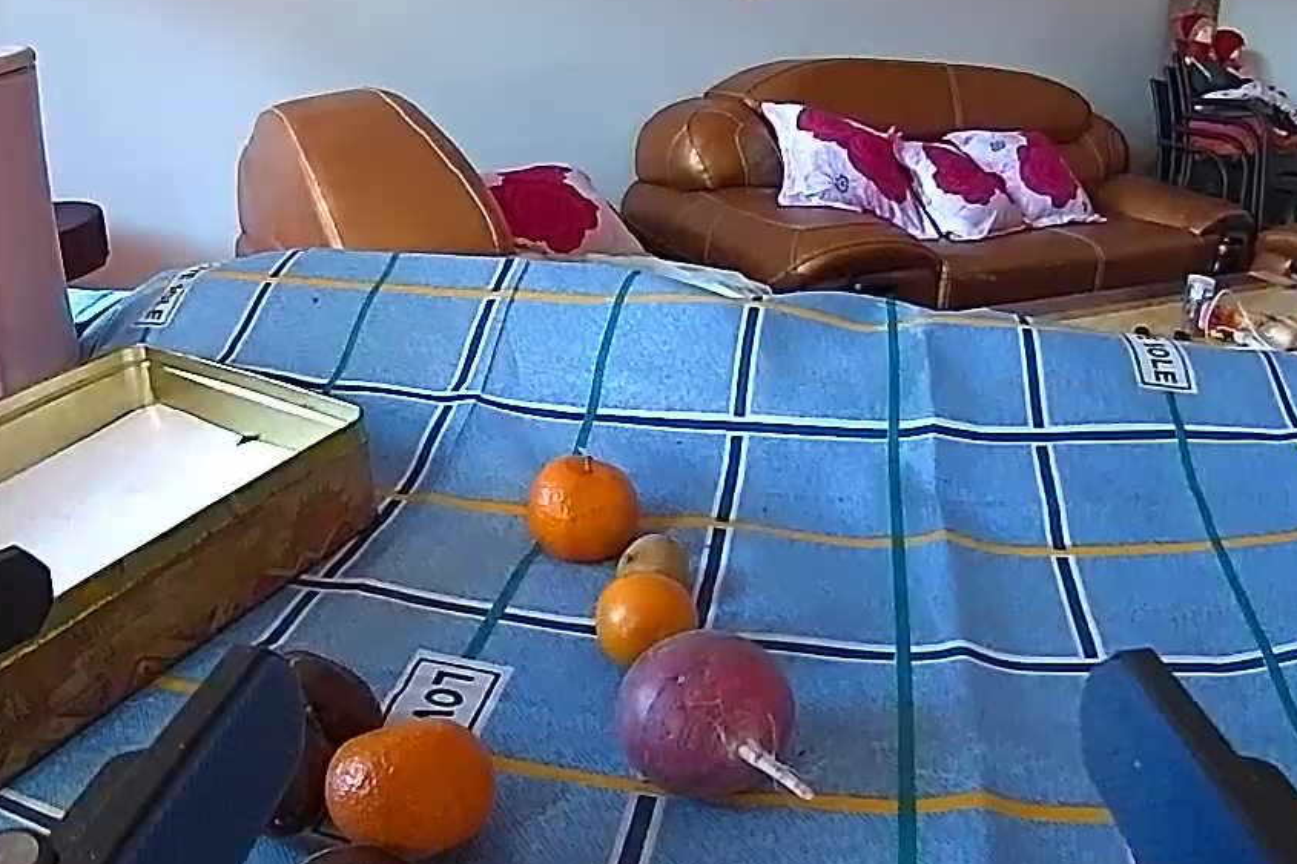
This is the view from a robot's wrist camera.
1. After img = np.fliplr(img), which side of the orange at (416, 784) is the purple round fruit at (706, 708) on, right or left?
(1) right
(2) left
2
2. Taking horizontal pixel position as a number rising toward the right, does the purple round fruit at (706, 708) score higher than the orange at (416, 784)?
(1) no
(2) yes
2
